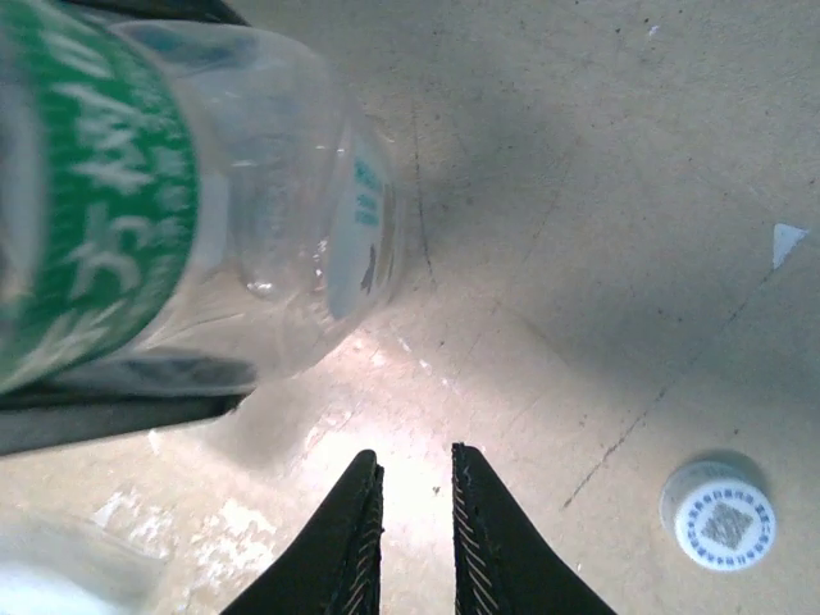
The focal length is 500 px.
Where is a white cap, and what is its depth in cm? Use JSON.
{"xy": [724, 518], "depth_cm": 14.9}
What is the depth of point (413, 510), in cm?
17.1
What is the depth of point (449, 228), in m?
0.16
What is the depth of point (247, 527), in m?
0.18
